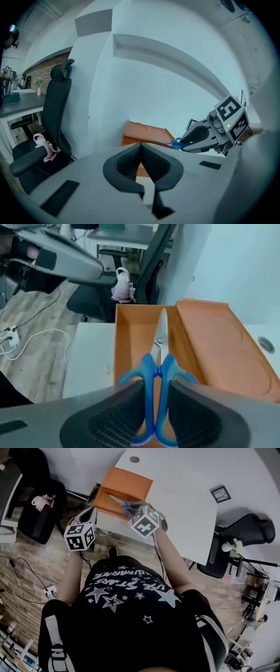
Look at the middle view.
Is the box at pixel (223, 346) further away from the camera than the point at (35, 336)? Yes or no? No
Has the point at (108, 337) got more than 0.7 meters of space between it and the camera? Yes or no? No
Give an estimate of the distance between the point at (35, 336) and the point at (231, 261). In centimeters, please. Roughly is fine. Roughly 167 centimeters in a straight line.
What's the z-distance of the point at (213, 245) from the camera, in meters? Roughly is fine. Its depth is about 0.48 meters.
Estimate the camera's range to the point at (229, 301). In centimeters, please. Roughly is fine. Looks like 63 centimeters.
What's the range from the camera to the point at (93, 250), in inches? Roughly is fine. Somewhere near 42 inches.
